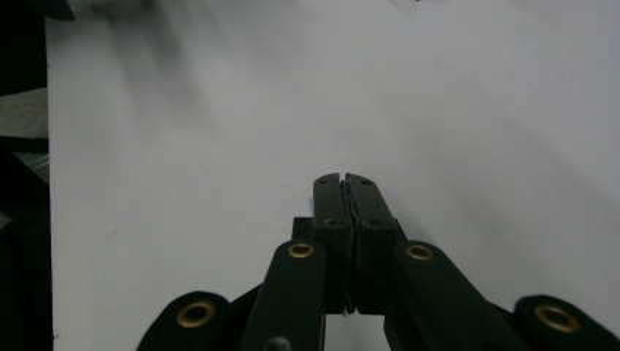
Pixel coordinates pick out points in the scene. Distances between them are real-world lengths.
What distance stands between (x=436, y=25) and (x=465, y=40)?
2.0 centimetres

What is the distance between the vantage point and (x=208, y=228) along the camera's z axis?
0.483 ft

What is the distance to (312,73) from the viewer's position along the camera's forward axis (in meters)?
0.183

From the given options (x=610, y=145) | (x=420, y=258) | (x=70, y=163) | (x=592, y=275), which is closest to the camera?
(x=420, y=258)

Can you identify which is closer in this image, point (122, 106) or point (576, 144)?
point (576, 144)

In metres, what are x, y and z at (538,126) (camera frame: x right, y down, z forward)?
(0.101, -0.022, 0.139)

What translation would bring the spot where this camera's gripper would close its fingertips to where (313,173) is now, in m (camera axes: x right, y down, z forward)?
(-0.007, -0.007, 0.038)

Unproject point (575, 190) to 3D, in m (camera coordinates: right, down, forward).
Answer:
(0.104, 0.006, 0.123)

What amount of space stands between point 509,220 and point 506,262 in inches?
0.67

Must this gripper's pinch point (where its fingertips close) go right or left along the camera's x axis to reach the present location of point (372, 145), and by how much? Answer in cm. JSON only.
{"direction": "right", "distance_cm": 2.1}

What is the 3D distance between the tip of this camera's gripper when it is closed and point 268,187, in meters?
0.048

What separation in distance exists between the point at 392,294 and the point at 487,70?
0.140 metres

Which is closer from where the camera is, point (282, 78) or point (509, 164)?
point (509, 164)

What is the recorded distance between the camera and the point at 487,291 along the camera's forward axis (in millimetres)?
113

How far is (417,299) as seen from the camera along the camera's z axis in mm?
56

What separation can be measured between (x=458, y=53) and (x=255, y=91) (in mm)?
114

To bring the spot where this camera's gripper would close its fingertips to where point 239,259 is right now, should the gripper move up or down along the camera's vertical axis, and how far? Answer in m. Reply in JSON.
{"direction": "down", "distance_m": 0.030}

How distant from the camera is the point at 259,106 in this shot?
179 millimetres

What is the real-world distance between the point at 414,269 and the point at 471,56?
14.7cm

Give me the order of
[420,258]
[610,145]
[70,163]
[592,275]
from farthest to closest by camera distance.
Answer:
[70,163] > [610,145] > [592,275] > [420,258]

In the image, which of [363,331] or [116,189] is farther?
[116,189]

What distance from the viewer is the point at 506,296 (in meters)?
0.111

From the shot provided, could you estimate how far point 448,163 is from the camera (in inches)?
5.49

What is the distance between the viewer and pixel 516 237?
0.119 meters

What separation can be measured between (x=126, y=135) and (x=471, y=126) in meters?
0.189

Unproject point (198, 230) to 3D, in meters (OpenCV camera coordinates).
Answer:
(-0.052, 0.026, 0.148)

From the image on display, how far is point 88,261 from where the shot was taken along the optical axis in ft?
0.500
